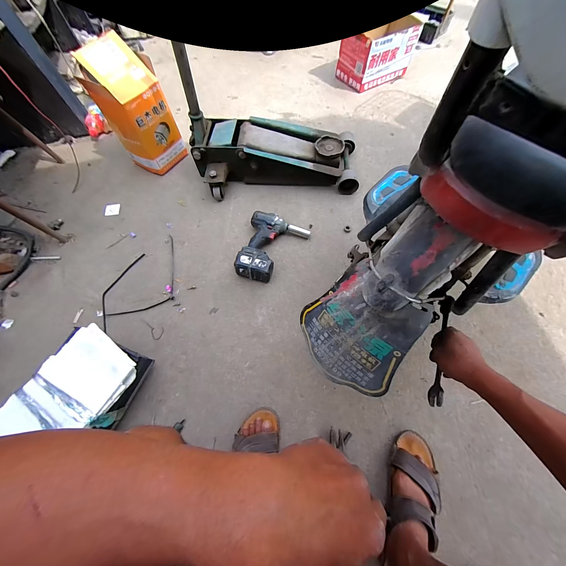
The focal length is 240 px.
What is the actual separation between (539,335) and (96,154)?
1.643m

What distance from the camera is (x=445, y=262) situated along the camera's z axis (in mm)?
330

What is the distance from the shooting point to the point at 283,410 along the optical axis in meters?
0.617

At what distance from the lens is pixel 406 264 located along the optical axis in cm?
33.8

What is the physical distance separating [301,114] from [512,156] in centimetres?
109.6

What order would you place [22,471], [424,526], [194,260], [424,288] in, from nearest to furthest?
[22,471], [424,288], [424,526], [194,260]

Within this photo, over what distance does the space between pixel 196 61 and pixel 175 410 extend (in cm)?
156.8

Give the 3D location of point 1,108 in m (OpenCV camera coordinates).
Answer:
(-0.903, -0.559, 0.769)

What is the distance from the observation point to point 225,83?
1.145 meters

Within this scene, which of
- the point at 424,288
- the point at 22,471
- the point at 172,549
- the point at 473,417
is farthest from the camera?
the point at 473,417

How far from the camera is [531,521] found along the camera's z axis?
50.8 cm

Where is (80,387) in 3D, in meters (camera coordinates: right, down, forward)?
(-0.426, 0.220, 0.506)

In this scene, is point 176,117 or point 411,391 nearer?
point 411,391

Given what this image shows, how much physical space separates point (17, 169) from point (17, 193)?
0.136m

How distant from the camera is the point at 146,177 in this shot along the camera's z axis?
93.5 centimetres

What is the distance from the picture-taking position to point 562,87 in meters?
0.115

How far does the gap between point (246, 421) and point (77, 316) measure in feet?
1.922

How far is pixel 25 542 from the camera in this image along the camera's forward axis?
0.134 metres

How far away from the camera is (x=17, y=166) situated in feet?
3.159

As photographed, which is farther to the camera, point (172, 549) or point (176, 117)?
point (176, 117)

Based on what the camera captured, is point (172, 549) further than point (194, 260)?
No

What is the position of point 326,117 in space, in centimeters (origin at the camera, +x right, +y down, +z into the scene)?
(19.2, -72.4, 105.1)

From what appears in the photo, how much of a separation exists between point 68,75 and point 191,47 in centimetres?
59.3
